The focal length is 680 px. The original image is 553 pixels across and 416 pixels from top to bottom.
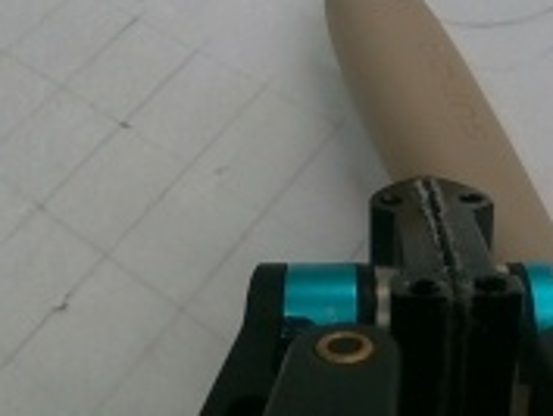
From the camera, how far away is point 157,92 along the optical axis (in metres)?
0.15

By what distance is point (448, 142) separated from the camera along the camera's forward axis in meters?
0.10

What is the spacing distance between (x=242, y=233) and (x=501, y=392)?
0.07 m

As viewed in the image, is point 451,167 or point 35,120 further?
point 35,120

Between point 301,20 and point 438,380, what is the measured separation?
0.334 feet

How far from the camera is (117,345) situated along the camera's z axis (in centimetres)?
12.2

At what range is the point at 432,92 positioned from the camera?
0.337 feet

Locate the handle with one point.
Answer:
(429, 76)

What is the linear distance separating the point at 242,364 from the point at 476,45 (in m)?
0.10

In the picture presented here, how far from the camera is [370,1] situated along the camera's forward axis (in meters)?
0.13

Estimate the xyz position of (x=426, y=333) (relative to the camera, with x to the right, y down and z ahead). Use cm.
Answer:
(1.6, 1.3, 7.2)

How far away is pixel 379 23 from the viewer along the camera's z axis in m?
0.12

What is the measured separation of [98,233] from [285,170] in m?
0.04

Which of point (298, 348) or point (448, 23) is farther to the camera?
point (448, 23)

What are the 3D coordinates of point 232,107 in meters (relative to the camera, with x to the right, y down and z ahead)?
(-0.009, -0.021, 0.144)

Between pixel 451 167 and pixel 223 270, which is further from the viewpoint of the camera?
pixel 223 270

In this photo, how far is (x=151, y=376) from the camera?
11.8cm

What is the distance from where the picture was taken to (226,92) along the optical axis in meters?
0.15
